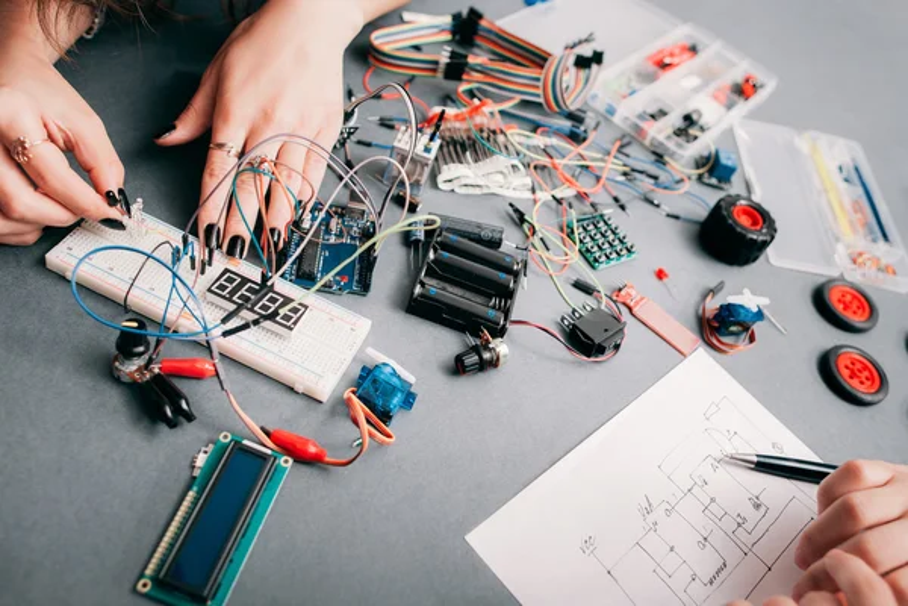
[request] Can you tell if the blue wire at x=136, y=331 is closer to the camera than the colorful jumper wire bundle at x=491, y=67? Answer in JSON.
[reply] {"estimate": true}
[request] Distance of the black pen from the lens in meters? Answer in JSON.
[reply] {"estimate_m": 0.355}
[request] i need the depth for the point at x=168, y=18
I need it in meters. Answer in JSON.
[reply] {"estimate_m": 0.436}
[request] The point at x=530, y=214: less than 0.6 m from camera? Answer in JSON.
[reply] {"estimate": true}
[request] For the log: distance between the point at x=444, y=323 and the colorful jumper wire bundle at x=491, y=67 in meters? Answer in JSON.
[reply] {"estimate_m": 0.190}
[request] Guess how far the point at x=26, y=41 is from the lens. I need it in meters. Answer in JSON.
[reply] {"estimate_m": 0.359}
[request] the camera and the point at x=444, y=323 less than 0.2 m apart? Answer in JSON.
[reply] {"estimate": false}
